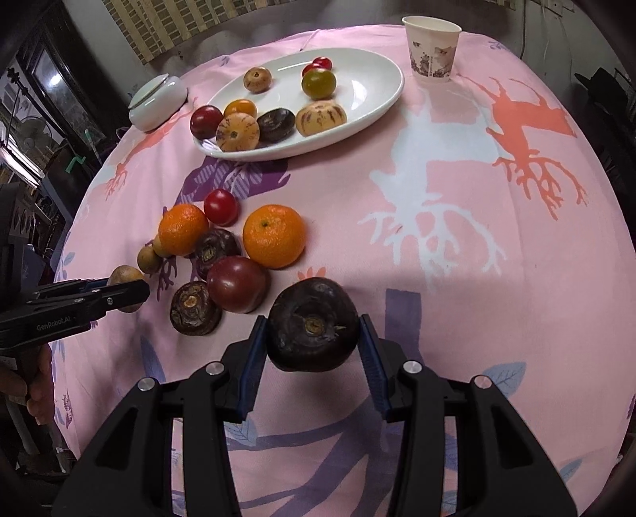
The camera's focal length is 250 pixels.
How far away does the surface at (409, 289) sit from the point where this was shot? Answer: 0.149 m
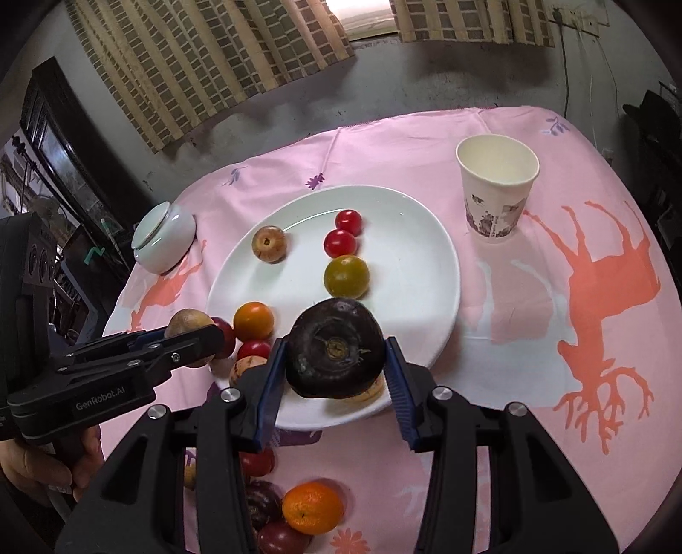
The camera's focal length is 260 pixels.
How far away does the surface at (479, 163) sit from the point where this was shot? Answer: 0.196 m
